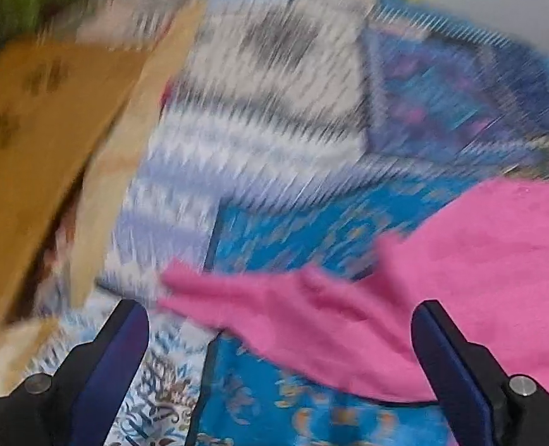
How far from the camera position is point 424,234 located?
0.256 metres

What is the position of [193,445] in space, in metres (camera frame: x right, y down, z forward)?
(-0.047, 0.129, 0.195)

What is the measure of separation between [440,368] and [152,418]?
18.4 cm

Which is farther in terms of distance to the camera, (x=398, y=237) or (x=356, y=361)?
(x=398, y=237)

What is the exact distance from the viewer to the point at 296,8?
479 mm

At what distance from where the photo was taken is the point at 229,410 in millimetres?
200

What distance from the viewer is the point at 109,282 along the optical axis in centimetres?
28.1

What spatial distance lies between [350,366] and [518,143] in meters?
0.336

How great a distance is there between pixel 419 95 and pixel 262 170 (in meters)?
0.214

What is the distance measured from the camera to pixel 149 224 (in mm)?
313

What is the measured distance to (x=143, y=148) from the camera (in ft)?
1.183

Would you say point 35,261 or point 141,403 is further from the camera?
point 35,261

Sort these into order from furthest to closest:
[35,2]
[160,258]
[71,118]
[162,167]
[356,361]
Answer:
1. [35,2]
2. [71,118]
3. [162,167]
4. [160,258]
5. [356,361]

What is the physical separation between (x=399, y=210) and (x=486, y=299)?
0.107 m

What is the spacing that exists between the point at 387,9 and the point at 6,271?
24.19 inches

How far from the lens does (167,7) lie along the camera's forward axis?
2.261 ft

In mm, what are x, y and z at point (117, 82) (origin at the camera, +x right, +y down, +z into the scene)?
(-219, -193, 483)

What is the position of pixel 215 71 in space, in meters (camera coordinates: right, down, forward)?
(-0.069, -0.177, 0.430)

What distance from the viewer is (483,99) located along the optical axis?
44.3 cm

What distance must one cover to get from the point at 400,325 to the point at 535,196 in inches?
6.71

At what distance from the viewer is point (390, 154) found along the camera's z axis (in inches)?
14.45

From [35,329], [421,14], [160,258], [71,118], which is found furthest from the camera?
[421,14]

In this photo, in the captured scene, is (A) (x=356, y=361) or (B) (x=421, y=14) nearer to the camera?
(A) (x=356, y=361)
